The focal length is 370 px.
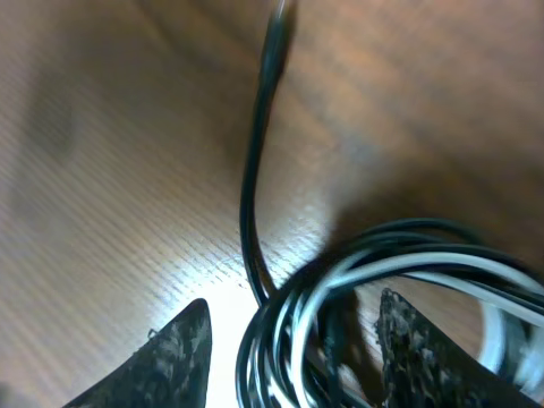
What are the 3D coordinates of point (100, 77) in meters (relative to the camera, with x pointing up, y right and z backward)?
(0.060, -0.082, -0.178)

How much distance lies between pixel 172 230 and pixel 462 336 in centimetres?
12.5

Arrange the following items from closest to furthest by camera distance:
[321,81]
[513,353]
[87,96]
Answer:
1. [513,353]
2. [321,81]
3. [87,96]

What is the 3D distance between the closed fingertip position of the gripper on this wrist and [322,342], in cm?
4.9

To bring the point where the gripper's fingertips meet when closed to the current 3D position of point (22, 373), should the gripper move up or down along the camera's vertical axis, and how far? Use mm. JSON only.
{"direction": "down", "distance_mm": 55}

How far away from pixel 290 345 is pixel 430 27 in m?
0.126

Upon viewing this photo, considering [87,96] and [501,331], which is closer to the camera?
[501,331]

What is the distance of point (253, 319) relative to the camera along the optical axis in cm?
14.2

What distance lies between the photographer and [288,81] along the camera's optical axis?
14.9cm

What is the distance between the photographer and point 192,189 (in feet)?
0.538

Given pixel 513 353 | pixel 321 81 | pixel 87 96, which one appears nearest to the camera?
pixel 513 353

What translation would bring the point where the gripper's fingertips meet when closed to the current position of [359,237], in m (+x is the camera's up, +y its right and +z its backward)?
(0.022, 0.030, -0.044)

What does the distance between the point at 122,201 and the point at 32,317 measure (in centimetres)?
8.3

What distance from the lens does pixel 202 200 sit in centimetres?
16.2

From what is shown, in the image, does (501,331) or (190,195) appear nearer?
(501,331)

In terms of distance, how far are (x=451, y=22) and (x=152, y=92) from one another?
126 millimetres

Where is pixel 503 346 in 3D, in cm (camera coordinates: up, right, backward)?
(-4.8, 7.9, -12.1)

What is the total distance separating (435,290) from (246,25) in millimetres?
130

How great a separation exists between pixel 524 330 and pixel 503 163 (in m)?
0.057

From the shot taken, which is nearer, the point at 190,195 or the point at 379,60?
the point at 379,60

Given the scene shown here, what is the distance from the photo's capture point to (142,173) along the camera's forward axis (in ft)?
0.563

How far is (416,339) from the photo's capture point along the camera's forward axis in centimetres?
7.1

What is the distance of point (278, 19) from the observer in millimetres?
148

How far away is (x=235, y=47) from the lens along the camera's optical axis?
155 millimetres

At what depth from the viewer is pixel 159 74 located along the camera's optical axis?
168mm

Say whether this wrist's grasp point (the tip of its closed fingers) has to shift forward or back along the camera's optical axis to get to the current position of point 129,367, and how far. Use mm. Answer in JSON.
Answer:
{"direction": "back", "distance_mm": 31}

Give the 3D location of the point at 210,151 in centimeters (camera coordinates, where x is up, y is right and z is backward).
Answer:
(2.3, -2.7, -16.1)
